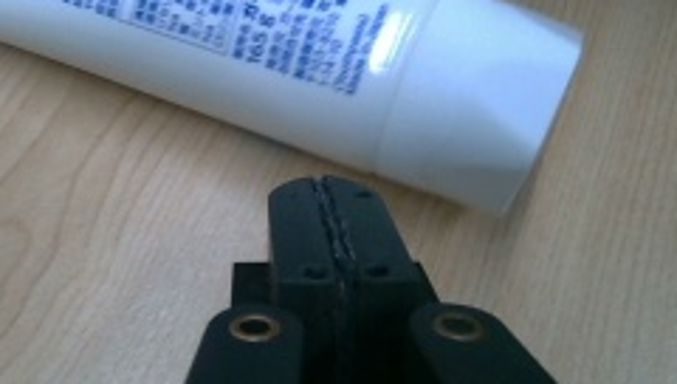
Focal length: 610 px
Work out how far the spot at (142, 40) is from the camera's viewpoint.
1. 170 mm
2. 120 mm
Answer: 2.
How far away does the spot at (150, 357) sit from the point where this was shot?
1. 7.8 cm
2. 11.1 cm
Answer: 2.
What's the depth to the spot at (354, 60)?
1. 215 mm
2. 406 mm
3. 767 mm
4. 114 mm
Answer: 4.
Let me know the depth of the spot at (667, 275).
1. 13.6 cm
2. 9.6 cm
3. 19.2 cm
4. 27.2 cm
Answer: 1.
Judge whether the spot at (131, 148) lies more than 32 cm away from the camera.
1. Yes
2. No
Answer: 2.
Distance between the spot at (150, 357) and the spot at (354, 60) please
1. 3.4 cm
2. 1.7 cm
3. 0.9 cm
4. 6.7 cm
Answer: 4.
